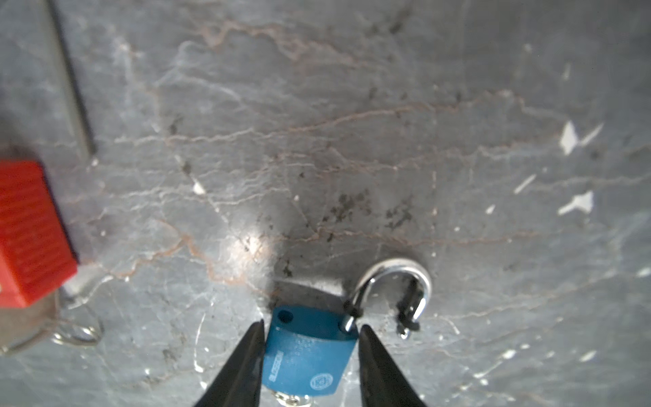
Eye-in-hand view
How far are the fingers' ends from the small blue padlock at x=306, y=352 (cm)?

approximately 0.7 centimetres

